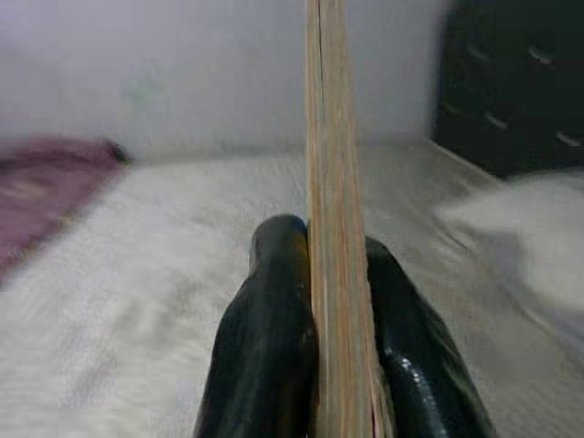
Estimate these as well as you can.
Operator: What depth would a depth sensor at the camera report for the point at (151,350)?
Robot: 19.5 in
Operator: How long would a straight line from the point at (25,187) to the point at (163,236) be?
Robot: 19.2 in
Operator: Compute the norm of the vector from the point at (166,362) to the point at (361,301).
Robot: 18.8 in
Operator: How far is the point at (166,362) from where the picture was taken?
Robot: 18.7 in
